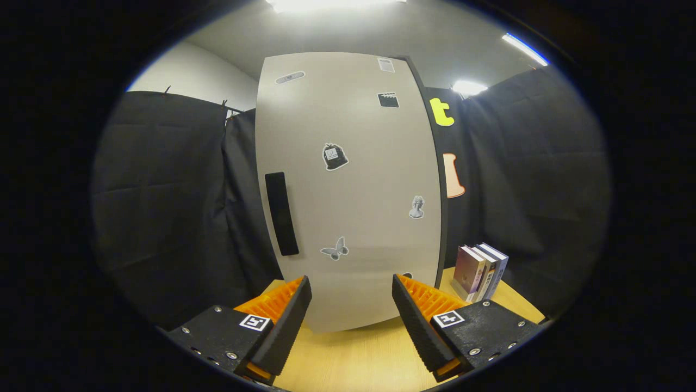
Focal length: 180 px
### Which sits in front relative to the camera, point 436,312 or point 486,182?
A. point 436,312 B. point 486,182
A

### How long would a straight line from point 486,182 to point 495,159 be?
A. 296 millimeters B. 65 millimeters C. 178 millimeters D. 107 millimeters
C

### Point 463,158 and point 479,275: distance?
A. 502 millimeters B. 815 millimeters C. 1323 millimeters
B

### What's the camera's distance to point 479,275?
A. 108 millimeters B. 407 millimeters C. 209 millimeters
B

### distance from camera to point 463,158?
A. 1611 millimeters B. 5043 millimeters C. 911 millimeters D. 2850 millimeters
C

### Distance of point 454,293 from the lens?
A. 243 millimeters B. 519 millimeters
B

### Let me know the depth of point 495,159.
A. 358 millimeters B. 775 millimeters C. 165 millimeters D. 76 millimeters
B

